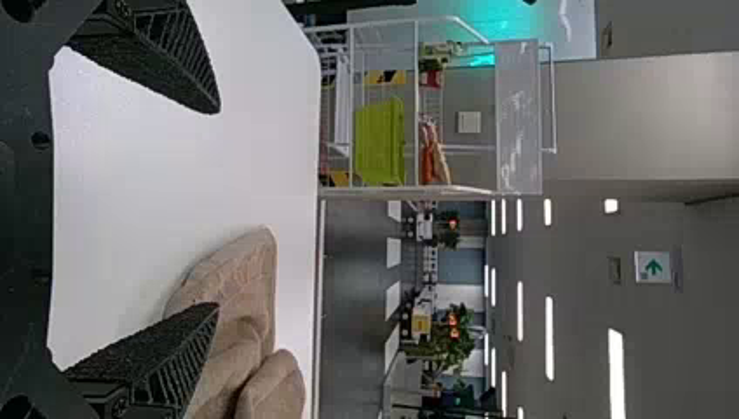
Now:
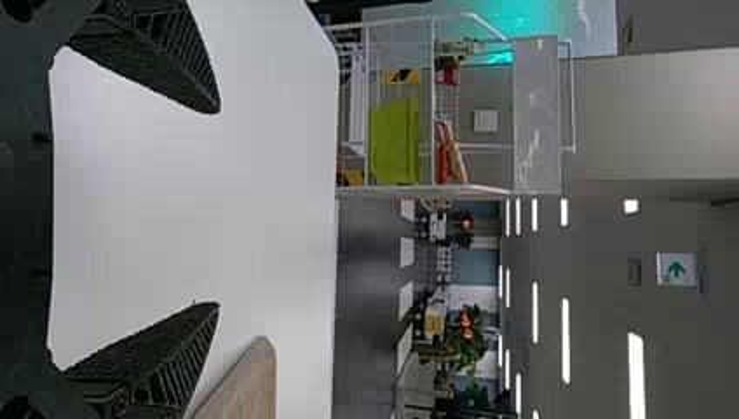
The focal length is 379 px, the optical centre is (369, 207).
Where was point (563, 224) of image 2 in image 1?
[547, 223]
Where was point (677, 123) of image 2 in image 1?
[652, 125]
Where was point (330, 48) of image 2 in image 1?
[312, 51]
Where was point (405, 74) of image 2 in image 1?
[389, 75]
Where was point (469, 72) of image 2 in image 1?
[453, 74]
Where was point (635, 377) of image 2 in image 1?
[615, 373]
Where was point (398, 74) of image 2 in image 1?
[382, 75]
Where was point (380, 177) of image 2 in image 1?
[365, 178]
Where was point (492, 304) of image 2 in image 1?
[478, 303]
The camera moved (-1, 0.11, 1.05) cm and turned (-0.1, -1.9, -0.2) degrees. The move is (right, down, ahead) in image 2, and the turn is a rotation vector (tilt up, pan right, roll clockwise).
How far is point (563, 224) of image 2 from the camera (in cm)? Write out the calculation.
Same point in image 1: (547, 223)
Lens distortion: small
Corrected for the turn = (547, 223) rotated by (0.1, 1.9, 0.2) degrees = (563, 223)
Shift in y = 223 − 224 = -1 px, too small to triangulate
Depth ≈ 607.2 cm
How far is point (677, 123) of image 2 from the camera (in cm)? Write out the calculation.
Same point in image 1: (652, 125)
Lens distortion: small
Corrected for the turn = (652, 125) rotated by (0.1, 1.9, 0.2) degrees = (672, 123)
Shift in x = 672 − 677 = -5 px, too small to triangulate
Depth ≈ 191.1 cm
